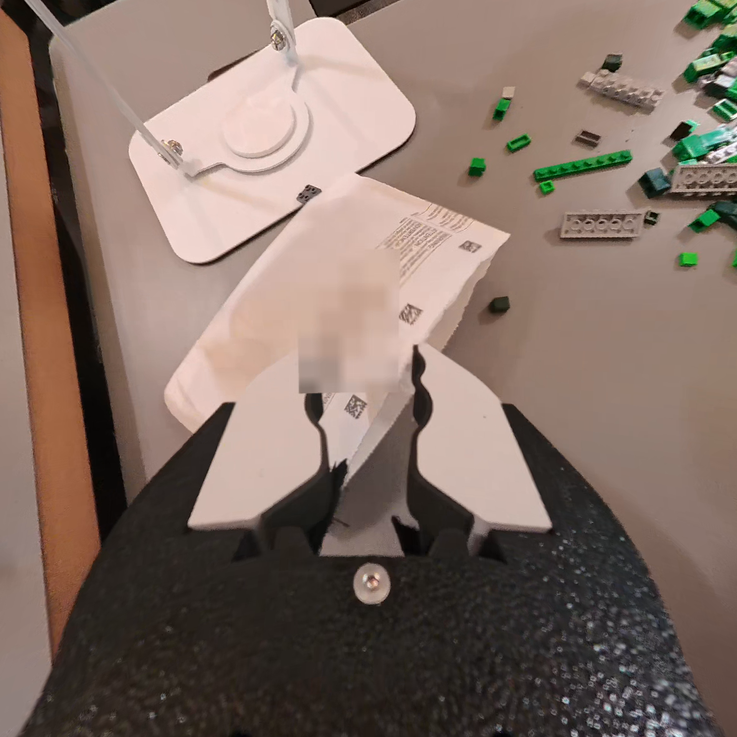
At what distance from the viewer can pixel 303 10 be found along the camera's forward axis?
0.292 metres

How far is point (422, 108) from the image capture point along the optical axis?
0.828 ft

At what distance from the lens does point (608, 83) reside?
0.742 feet

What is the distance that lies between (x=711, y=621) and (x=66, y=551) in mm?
354

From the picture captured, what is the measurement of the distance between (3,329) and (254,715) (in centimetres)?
29.0

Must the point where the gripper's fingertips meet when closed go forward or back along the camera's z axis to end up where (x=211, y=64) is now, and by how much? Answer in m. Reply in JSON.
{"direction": "forward", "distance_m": 0.150}

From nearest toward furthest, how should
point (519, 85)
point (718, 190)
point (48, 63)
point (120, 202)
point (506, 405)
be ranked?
point (506, 405) < point (718, 190) < point (519, 85) < point (120, 202) < point (48, 63)

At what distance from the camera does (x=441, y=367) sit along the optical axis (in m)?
0.111

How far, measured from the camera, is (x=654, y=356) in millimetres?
191

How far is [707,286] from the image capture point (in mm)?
195

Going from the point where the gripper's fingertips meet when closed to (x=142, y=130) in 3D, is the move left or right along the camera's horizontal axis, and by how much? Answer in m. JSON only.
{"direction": "left", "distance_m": 0.160}

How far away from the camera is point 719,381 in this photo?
0.184 m

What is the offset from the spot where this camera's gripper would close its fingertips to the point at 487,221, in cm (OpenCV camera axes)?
(8.7, -9.8, 8.1)

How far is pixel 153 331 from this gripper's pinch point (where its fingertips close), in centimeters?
19.8

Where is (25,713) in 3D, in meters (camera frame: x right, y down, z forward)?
(-0.167, 0.168, 0.151)

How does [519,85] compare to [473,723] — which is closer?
[473,723]

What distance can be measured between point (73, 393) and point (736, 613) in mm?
416

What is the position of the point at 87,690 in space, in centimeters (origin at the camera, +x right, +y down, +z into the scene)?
(-3.8, 4.3, 4.1)

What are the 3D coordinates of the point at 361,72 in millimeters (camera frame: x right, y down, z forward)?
(-6, -252, 264)

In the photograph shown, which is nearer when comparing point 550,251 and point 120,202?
point 550,251

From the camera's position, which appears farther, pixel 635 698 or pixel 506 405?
pixel 506 405

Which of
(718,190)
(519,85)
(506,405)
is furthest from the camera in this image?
(519,85)

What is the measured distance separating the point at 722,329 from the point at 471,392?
20.8cm

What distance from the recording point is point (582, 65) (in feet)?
0.786

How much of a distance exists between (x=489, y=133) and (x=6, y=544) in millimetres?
412

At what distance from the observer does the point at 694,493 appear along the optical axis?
174mm

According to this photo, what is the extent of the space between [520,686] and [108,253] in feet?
1.182
